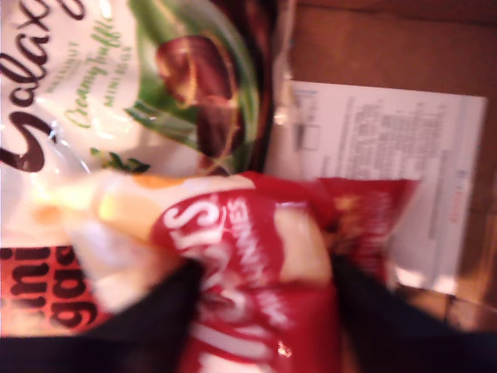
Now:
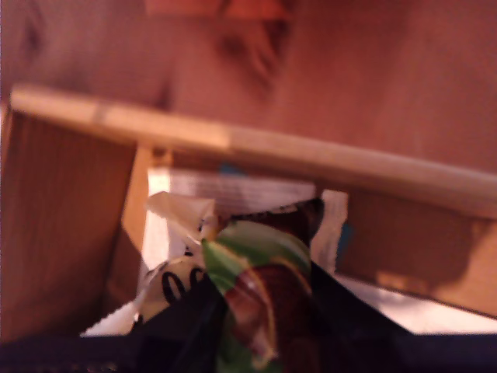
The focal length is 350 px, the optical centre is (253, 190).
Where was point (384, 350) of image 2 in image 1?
on the gripper
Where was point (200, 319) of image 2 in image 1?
on the gripper
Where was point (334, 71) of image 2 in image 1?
out of view
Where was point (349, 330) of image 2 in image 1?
on the gripper
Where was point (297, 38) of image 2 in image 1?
out of view
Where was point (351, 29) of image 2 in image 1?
out of view
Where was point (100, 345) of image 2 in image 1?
on the gripper
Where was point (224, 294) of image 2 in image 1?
on the gripper
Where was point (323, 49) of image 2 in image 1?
out of view
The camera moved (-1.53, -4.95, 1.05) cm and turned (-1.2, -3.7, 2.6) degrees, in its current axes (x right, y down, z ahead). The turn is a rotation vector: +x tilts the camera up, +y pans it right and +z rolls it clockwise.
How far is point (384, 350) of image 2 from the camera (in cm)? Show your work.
Match in image 1: it moves with the camera, so can't triangulate
Estimated depth ≈ 6.0 cm
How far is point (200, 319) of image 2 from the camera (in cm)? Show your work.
Match in image 1: it moves with the camera, so can't triangulate
Estimated depth ≈ 8.6 cm
